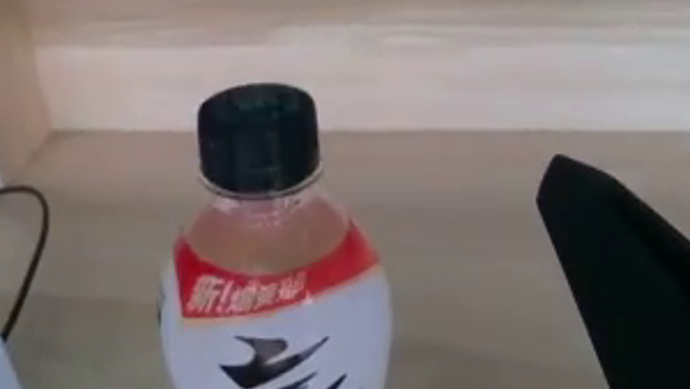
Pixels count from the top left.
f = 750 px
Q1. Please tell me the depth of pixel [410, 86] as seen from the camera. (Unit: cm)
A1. Its depth is about 59.6 centimeters.

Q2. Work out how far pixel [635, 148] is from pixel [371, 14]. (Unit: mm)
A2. I get 209 millimeters.

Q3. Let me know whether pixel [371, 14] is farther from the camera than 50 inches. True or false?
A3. False

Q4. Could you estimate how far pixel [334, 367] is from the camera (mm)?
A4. Close to 186 millimeters.

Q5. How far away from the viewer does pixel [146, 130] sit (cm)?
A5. Its depth is about 63.0 centimeters.

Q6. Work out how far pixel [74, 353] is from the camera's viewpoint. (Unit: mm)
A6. Close to 404 millimeters.

